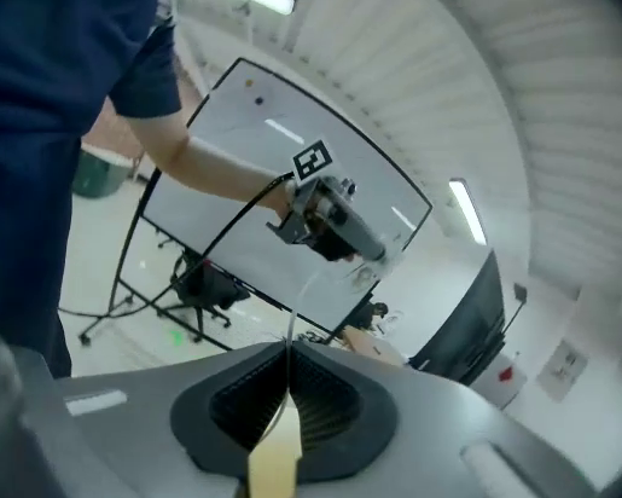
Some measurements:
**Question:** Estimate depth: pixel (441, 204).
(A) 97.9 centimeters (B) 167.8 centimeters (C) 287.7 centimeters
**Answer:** C

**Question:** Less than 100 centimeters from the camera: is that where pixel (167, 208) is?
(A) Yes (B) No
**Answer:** A

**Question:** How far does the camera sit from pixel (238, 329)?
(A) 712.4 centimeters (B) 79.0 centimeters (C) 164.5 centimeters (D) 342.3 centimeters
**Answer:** C

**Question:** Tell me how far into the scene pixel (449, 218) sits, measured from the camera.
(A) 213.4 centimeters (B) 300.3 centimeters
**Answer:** B

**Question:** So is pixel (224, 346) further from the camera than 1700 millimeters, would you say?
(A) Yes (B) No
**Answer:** B

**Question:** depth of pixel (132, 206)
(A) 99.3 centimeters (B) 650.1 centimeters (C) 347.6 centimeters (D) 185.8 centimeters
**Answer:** D

